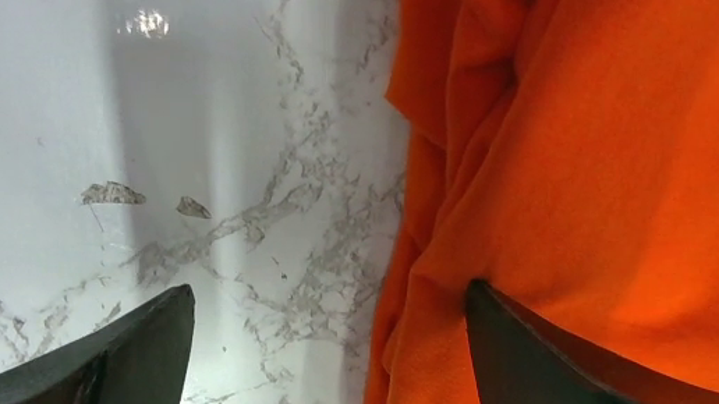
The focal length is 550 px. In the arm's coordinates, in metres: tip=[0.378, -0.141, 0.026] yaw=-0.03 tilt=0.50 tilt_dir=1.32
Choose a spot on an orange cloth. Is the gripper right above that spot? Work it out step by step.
Orange cloth: at (581, 82)
Spot straight below the gripper: (322, 274)
Offset right in the picture ≈ 0.052 m
Offset up in the picture ≈ 0.059 m
Picture right, in the arm's axes = (cos(yaw), sin(yaw)) = (cos(-0.03), sin(-0.03)) = (1.000, -0.030)
Picture up, in the arm's axes = (-sin(yaw), cos(yaw)) = (0.030, 1.000)
Move = offset right × picture right + offset up × picture up = 0.052 × (1.000, -0.030) + 0.059 × (0.030, 1.000) = (0.054, 0.057) m
Target = tip + move = (0.378, -0.141) + (0.054, 0.057) = (0.432, -0.084) m
Length of the move = √(0.054² + 0.057²) = 0.079 m
Lined up (within 0.02 m)? 0.079 ≥ 0.02, so no
